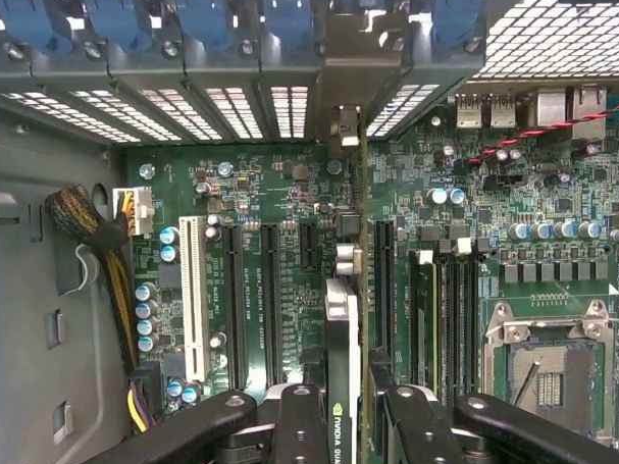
I need to know which of the surface at <73, 39> and the CPU socket at <546, 364> is farther from the camera. CPU socket at <546, 364>
Estimate depth: the green motherboard at <284, 200>. Use cm. Round it. Digits only. 22
Based on this photo, what's the distance between the CPU socket at <546, 364> and the green motherboard at <284, 200>? Use cm. Round it. Digits only. 17
